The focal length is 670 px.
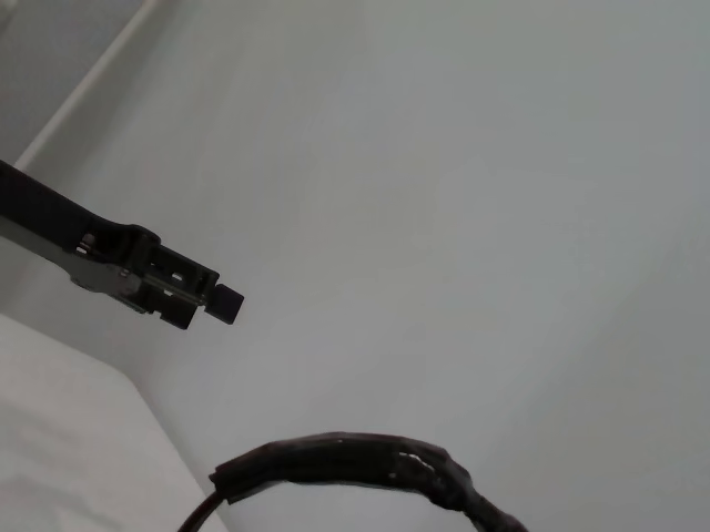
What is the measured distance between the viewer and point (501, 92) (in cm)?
63.0

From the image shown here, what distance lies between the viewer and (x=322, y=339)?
628 millimetres

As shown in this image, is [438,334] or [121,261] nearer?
[121,261]

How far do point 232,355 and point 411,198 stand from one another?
24.2cm

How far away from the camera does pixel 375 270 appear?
62.7 centimetres

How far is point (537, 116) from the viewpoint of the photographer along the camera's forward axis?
23.38 inches

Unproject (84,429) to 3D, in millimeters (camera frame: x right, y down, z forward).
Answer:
(-233, 136, 569)

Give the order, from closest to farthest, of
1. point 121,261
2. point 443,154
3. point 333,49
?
point 121,261 < point 443,154 < point 333,49

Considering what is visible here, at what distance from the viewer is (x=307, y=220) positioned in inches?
28.09

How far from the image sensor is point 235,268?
74.9 centimetres

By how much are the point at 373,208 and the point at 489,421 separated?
254 mm

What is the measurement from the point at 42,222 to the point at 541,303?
349 millimetres

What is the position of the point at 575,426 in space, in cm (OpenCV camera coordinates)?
(14.5, 10.8, 46.0)

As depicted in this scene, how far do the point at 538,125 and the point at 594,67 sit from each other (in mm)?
65

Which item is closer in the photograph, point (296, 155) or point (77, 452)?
point (77, 452)

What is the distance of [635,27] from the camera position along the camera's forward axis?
572 millimetres

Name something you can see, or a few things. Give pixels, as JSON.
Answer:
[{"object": "handle", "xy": [367, 463]}]

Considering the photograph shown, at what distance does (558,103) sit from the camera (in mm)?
586
